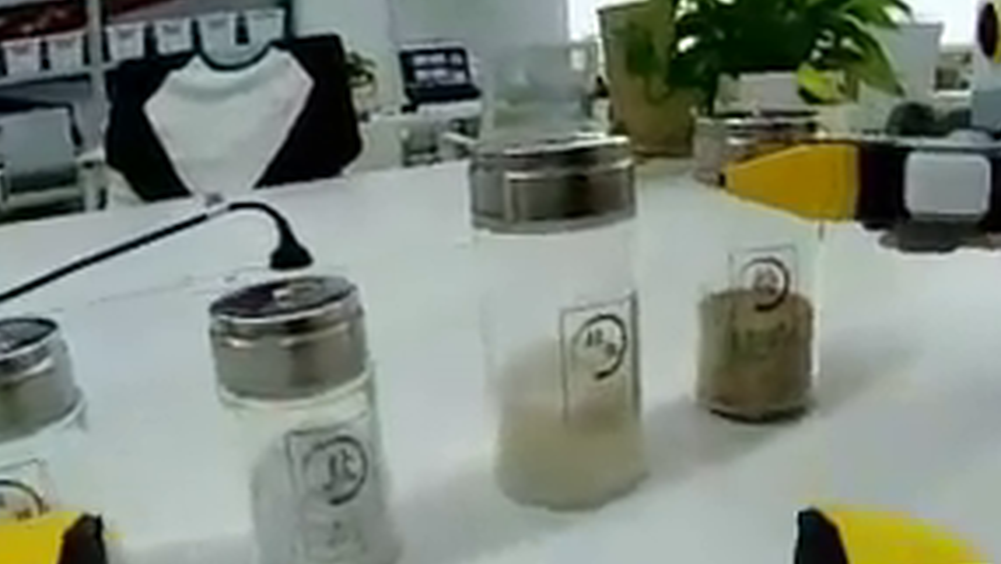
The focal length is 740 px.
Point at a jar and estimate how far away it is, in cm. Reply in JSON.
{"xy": [554, 201], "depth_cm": 22.2}
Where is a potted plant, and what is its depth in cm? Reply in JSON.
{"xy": [778, 12], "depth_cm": 84.3}
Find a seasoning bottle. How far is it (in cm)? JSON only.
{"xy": [1, 380], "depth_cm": 16.4}
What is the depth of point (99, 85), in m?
4.58
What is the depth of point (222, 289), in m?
0.56
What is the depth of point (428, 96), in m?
3.46
